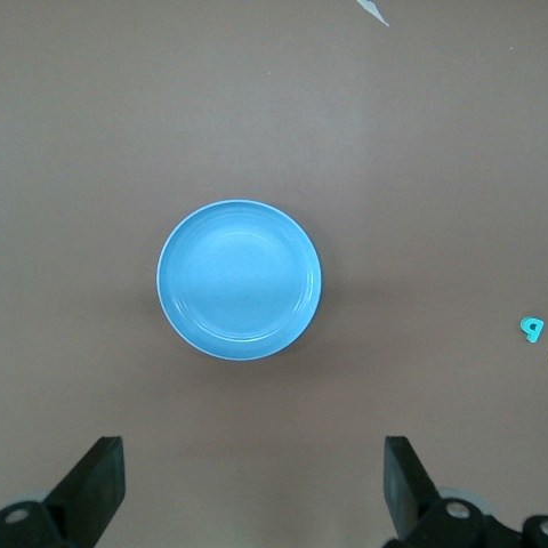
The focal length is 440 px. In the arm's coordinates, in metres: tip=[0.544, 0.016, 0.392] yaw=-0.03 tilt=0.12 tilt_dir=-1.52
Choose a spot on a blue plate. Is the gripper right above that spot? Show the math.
Blue plate: at (238, 279)
Going straight down, the gripper lands at: (271, 263)
Gap right in the image ≈ -0.041 m
Gap up in the image ≈ -0.018 m
Image right, in the arm's axes = (cos(yaw), sin(yaw)) = (cos(-0.03), sin(-0.03)) = (1.000, -0.030)
Image up, in the arm's axes = (-sin(yaw), cos(yaw)) = (0.030, 1.000)
Move = gap right × image right + gap up × image up = -0.041 × (1.000, -0.030) + (-0.018) × (0.030, 1.000) = (-0.042, -0.017) m
New position = tip + move = (0.544, 0.016) + (-0.042, -0.017) = (0.502, -0.001) m
Distance to move = √((-0.042)² + (-0.017)²) = 0.045 m
Lined up (within 0.02 m)? 0.045 ≥ 0.02, so no
